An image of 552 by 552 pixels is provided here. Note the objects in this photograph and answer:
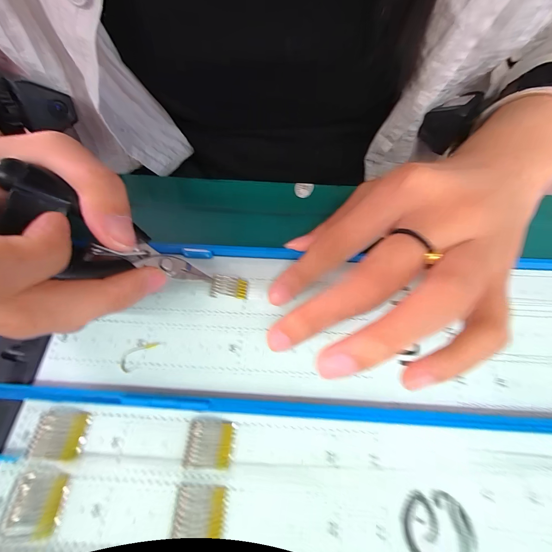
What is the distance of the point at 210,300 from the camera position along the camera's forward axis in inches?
6.27

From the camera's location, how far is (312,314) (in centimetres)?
11.4

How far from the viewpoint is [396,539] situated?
11.7 centimetres

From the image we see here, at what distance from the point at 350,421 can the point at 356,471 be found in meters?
0.020

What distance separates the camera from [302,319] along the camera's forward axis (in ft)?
0.382

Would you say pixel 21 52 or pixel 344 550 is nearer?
pixel 344 550

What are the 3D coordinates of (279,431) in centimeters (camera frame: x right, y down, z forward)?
(0.2, 7.5, 13.2)

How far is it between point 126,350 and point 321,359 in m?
0.109

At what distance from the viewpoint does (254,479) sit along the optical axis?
12.5 cm

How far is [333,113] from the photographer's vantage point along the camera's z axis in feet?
0.792

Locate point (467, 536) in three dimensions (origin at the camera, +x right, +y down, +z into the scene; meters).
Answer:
(0.080, 0.109, 0.117)

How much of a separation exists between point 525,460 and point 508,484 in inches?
0.54

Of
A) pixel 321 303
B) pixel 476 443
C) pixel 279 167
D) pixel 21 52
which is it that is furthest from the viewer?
pixel 279 167

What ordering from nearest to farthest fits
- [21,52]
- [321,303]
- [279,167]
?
[321,303] < [21,52] < [279,167]

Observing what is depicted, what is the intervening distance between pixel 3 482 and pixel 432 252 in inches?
8.21

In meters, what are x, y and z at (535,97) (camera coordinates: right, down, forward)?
(0.161, -0.111, 0.171)

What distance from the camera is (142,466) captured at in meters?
0.126

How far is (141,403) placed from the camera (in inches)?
5.12

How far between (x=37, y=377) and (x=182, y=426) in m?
0.082

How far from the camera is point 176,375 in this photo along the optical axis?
5.57 inches

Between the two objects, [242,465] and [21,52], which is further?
[21,52]

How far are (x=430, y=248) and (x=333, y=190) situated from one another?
0.336 feet
